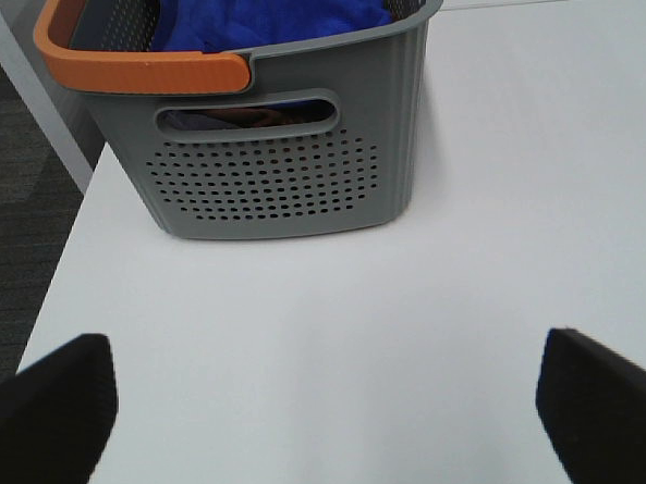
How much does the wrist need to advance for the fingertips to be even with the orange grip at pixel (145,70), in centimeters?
23.0 cm along the approach axis.
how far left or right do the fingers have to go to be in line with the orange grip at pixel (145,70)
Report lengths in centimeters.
10.3 cm left, approximately.
